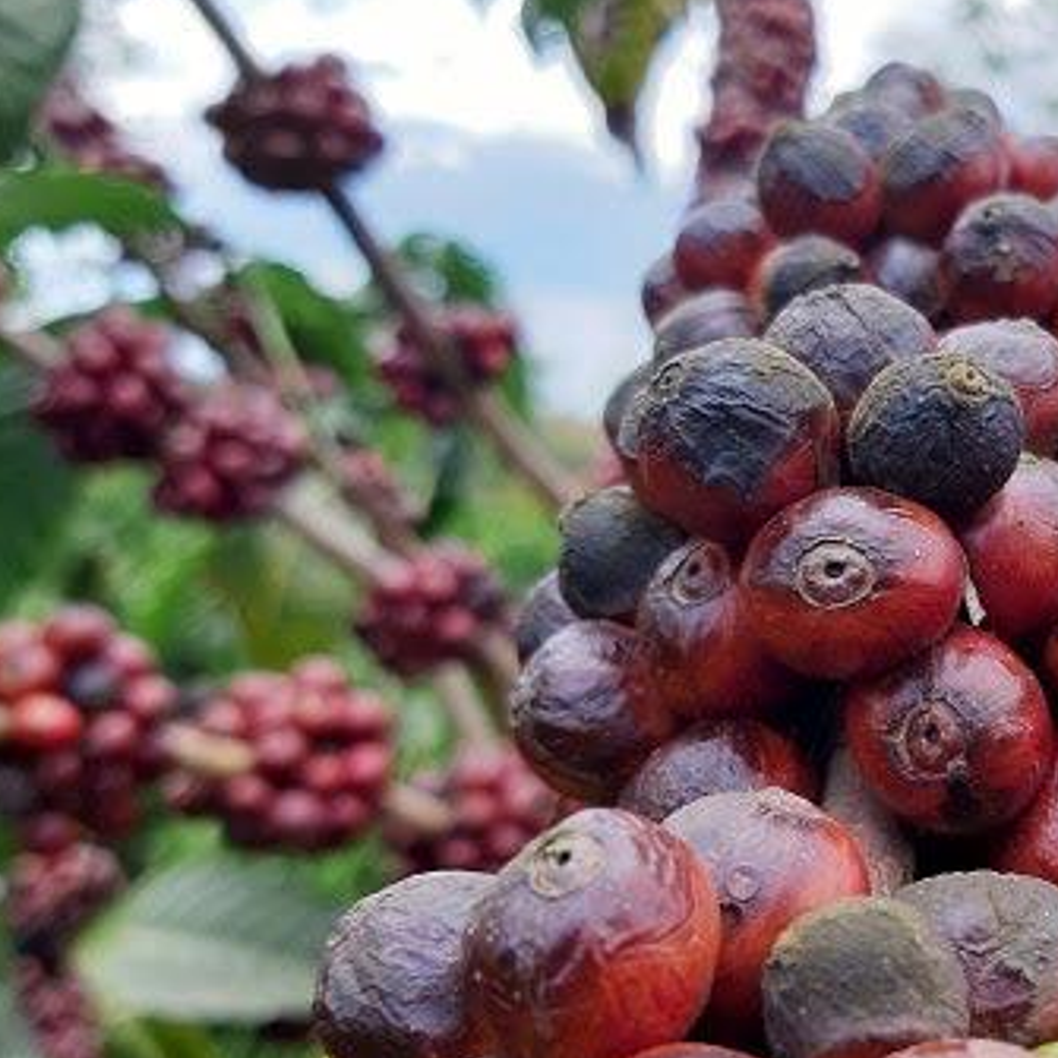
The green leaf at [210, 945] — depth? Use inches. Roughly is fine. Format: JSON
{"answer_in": 34}
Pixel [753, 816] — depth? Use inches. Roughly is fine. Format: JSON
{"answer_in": 19}
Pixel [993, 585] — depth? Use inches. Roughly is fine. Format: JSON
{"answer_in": 21}
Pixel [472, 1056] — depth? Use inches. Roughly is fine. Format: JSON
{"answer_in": 19}
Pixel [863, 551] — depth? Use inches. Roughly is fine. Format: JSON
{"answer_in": 20}
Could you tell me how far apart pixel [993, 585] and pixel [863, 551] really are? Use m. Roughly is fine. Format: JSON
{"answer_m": 0.03}
